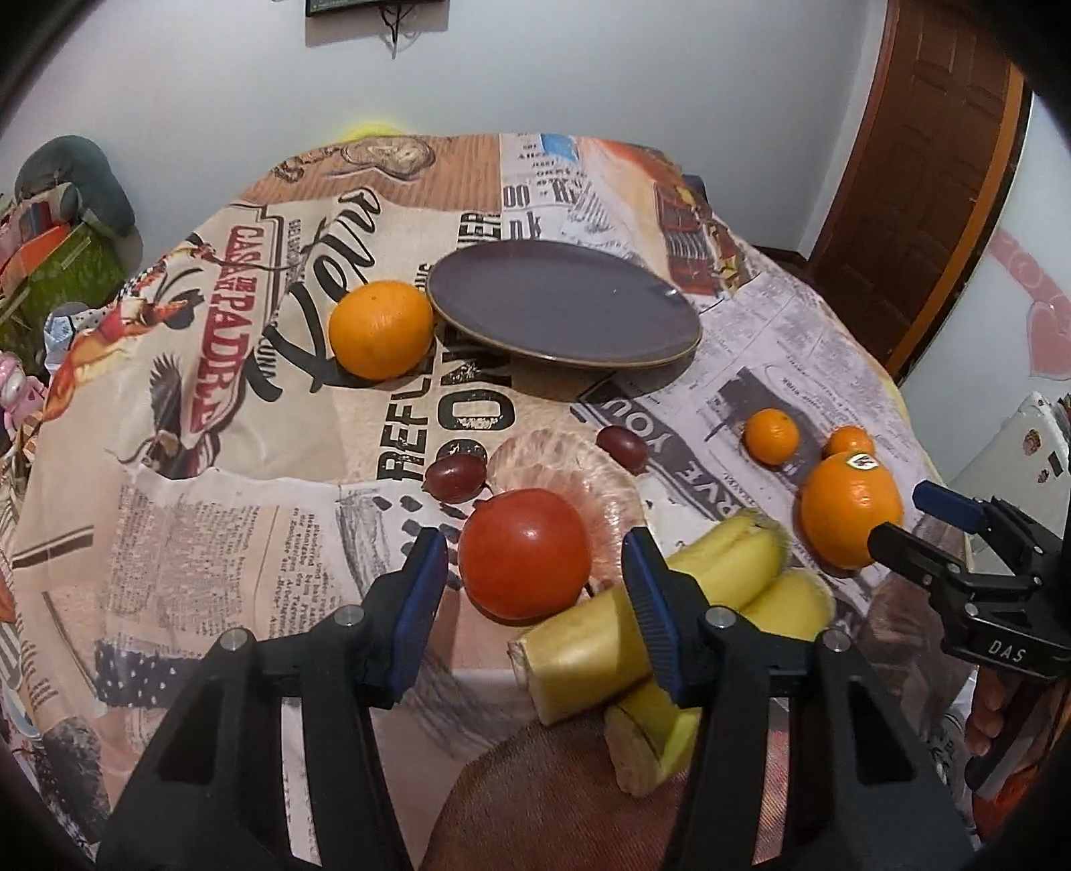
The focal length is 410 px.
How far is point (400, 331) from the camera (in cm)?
21.0
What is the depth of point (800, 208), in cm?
157.9
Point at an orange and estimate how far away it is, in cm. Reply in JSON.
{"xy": [381, 327], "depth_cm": 20.5}
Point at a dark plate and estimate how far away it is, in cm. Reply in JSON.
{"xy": [548, 301], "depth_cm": 29.5}
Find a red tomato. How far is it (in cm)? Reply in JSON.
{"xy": [522, 549], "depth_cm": 13.1}
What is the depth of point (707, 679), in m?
0.060
